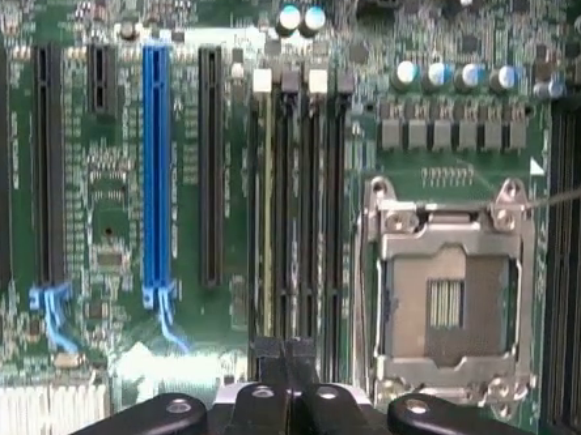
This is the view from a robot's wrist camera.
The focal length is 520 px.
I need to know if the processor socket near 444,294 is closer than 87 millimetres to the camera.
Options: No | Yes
No
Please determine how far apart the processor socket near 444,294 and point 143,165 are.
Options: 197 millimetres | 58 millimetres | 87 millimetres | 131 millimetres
131 millimetres
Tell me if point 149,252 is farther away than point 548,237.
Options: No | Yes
No
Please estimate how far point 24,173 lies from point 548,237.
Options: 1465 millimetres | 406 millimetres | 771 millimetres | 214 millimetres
214 millimetres
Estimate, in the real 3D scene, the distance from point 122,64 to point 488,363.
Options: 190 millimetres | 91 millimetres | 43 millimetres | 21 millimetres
190 millimetres
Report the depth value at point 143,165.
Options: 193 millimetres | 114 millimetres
193 millimetres
